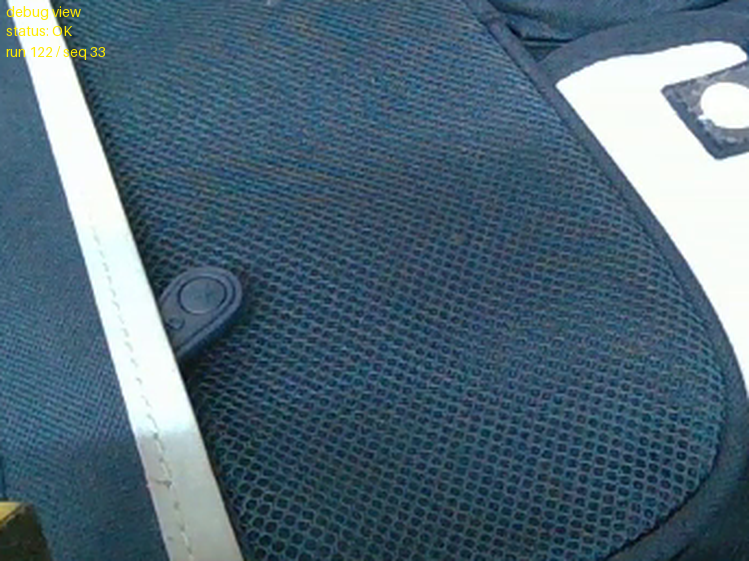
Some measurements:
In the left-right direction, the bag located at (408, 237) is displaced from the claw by 10 millimeters to the left.
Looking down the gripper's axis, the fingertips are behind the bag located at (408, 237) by 81 millimeters.
